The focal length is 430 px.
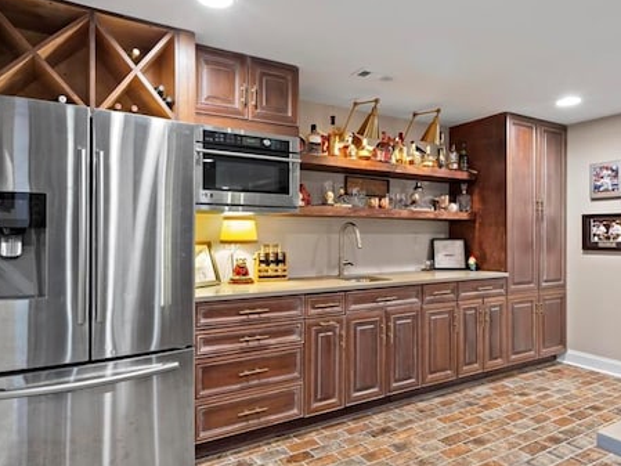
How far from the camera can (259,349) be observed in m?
2.66

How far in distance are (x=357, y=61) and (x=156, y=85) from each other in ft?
4.29

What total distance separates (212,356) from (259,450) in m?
0.69

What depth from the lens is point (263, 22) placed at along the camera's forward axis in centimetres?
237

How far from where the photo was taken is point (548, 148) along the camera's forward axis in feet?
14.2

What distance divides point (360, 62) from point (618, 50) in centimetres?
162

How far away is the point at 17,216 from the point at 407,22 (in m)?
2.15

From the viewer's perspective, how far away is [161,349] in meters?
2.18

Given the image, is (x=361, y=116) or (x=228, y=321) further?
(x=361, y=116)

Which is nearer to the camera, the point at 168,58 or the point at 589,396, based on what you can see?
the point at 168,58

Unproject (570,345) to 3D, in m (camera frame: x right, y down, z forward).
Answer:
(2.73, 1.18, 4.46)

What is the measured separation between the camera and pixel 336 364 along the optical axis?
2.99m

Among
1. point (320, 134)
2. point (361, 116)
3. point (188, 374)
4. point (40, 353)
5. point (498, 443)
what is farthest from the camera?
point (361, 116)

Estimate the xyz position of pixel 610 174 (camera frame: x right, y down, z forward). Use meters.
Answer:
(2.88, -0.56, 4.09)

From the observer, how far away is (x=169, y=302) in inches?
86.2

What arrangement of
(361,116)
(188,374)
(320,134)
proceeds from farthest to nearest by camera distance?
1. (361,116)
2. (320,134)
3. (188,374)

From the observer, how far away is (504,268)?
4.06 meters

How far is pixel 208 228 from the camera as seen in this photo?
3.18 metres

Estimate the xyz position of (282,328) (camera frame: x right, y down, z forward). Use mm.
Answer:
(-178, 615, 2763)

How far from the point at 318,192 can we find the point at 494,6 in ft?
6.59

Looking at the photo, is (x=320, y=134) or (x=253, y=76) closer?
(x=253, y=76)

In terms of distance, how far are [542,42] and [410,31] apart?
2.77 feet

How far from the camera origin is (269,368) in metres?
2.70
